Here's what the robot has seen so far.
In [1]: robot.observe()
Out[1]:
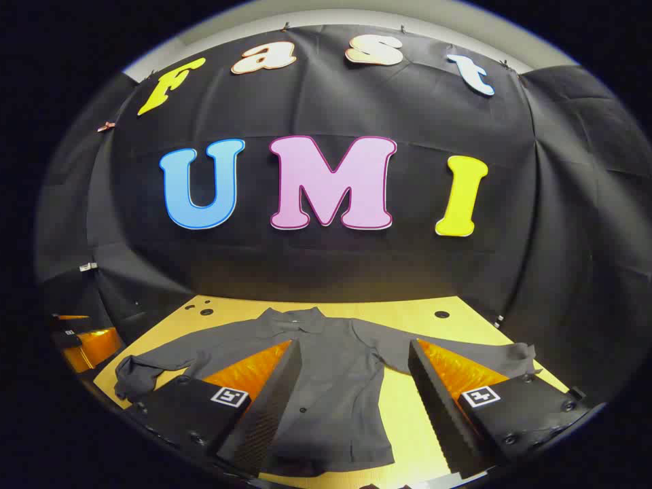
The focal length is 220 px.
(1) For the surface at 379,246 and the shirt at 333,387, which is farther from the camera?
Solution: the surface at 379,246
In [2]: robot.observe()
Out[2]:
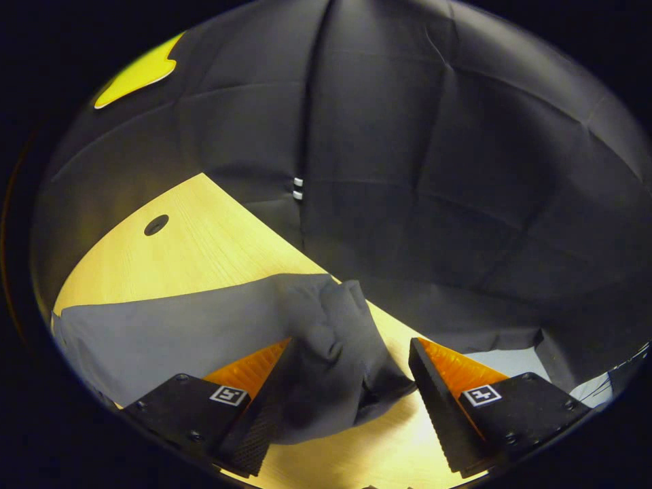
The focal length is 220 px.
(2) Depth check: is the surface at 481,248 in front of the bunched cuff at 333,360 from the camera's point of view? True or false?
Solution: false
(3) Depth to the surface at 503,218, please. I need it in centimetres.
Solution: approximately 36.9 cm
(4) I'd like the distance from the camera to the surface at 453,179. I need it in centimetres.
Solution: approximately 37.8 cm
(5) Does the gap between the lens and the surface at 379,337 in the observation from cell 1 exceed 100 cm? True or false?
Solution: false
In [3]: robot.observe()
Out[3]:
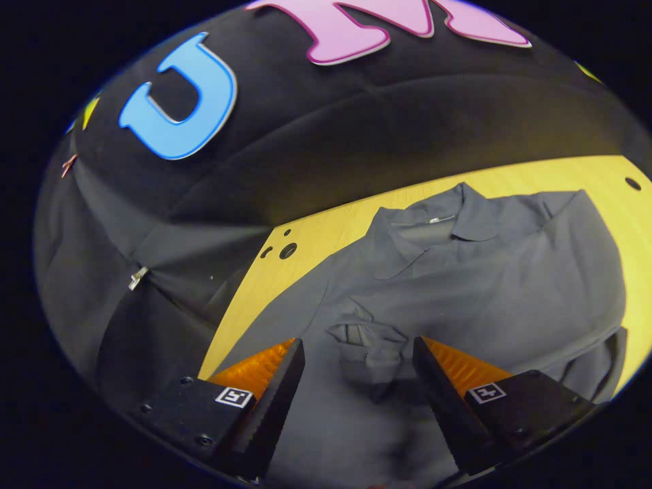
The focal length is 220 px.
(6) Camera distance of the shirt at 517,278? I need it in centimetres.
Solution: approximately 17.5 cm
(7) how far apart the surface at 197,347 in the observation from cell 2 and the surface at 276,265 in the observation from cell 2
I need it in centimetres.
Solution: approximately 12.4 cm
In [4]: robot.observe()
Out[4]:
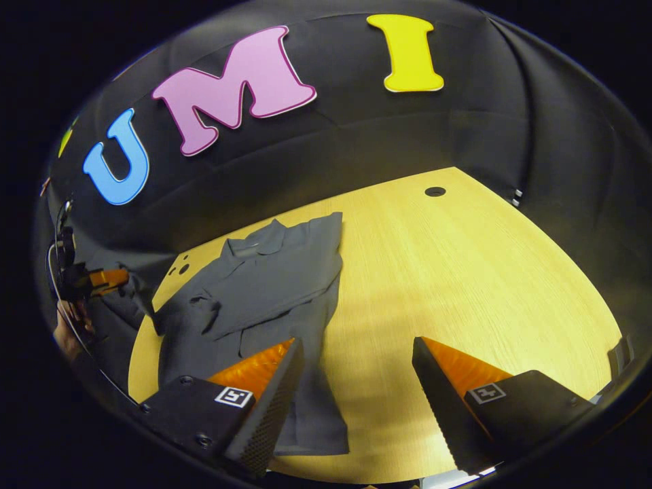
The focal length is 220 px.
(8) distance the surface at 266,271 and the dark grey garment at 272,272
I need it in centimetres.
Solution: approximately 1.8 cm
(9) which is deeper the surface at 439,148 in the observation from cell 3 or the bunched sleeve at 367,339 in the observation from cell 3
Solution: the surface at 439,148 in the observation from cell 3
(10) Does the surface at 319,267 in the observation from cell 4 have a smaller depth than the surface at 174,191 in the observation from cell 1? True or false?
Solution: true
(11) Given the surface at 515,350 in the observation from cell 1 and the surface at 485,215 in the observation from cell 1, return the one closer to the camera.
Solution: the surface at 515,350 in the observation from cell 1
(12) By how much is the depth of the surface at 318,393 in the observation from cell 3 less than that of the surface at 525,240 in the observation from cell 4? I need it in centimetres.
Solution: 6.5 cm
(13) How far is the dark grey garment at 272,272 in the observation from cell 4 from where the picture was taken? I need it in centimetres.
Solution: approximately 45.4 cm
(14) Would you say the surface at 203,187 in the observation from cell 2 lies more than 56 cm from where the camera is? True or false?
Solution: false
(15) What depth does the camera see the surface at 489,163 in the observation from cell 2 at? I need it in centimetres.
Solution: approximately 31.2 cm
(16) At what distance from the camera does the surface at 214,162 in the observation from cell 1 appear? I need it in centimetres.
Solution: approximately 53.8 cm
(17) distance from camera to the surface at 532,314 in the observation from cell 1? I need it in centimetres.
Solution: approximately 53.7 cm
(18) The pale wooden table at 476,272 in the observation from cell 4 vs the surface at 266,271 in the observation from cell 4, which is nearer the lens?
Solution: the pale wooden table at 476,272 in the observation from cell 4
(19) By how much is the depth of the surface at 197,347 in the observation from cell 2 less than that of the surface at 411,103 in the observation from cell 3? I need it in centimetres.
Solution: 9.9 cm
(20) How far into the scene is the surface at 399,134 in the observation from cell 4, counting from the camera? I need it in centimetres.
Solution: approximately 48.1 cm
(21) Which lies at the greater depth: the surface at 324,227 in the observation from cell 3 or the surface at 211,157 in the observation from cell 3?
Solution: the surface at 324,227 in the observation from cell 3
